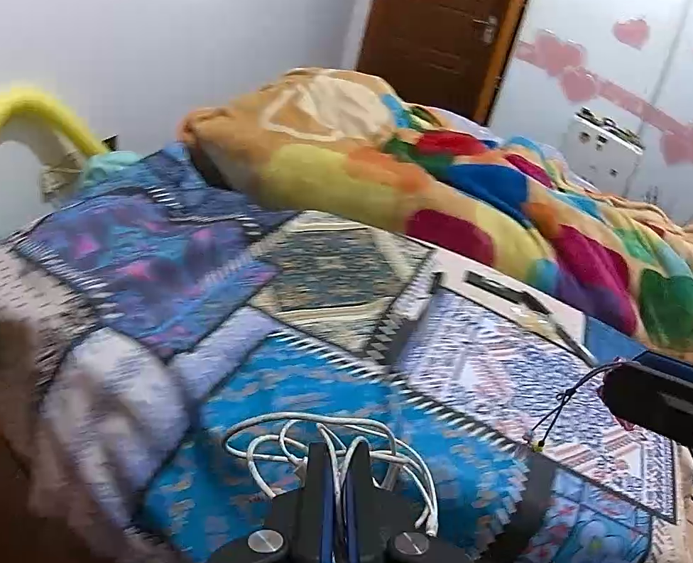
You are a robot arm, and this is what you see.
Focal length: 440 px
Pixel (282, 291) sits 0.44 m from the camera.
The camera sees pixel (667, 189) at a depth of 1.87 m.
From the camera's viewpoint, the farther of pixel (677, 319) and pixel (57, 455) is pixel (677, 319).
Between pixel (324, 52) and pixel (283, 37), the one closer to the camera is pixel (283, 37).
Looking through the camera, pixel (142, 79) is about 1.23 m away.
